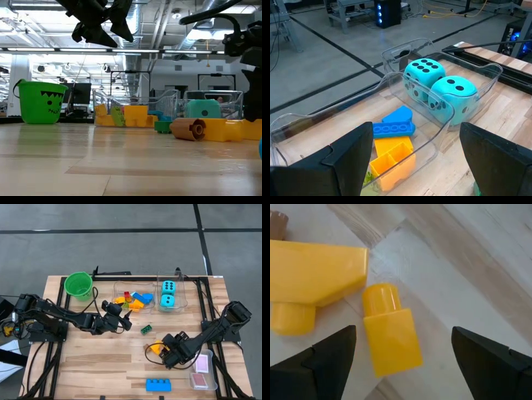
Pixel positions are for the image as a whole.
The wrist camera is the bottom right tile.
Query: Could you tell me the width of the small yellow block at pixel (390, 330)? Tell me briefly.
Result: Maybe 31 millimeters.
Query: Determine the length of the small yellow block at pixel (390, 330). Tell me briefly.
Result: Roughly 59 millimeters.
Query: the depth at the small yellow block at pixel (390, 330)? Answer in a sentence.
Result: It's roughly 112 millimeters from the lens.
